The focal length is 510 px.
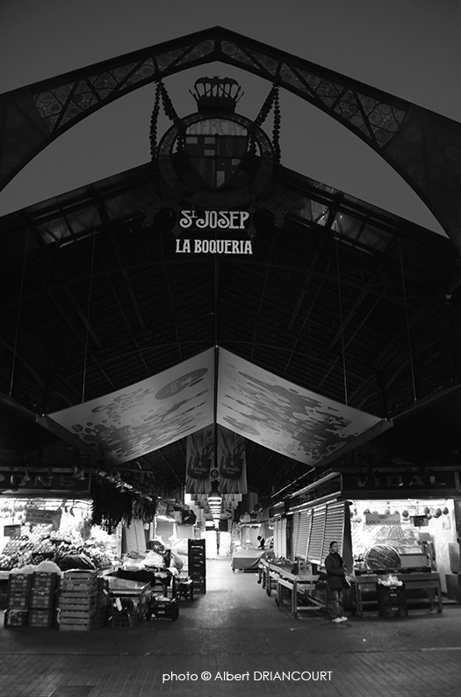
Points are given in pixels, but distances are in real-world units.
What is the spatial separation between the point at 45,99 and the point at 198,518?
40.2 m

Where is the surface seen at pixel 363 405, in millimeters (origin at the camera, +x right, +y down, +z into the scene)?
(3987, 1703, 15414)

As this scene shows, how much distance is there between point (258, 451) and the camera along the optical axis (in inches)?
1067

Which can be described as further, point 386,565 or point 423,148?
point 386,565

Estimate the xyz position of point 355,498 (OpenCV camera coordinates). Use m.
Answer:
(2.99, 3.59, 12.28)

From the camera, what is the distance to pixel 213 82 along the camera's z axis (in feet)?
24.5

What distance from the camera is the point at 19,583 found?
31.6 ft

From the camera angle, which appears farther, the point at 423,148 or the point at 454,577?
the point at 454,577

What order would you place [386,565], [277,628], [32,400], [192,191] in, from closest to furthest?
[192,191] < [277,628] < [386,565] < [32,400]

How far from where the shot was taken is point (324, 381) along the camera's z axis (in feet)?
54.0

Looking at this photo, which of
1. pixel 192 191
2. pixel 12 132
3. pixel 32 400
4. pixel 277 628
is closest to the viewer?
pixel 12 132

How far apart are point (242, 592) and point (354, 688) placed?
36.7ft

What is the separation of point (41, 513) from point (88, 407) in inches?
300

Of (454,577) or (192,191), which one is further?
(454,577)

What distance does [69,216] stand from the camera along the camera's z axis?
31.0 ft

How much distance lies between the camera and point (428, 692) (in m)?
5.34

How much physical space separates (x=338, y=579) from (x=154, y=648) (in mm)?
4086

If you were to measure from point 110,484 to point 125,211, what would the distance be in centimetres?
852

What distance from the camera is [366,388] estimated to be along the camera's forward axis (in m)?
15.2

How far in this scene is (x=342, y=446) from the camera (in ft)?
31.7

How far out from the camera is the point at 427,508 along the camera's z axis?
42.0 feet

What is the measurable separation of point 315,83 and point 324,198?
340 cm

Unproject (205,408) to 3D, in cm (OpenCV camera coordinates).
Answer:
(-58, 143, 1215)
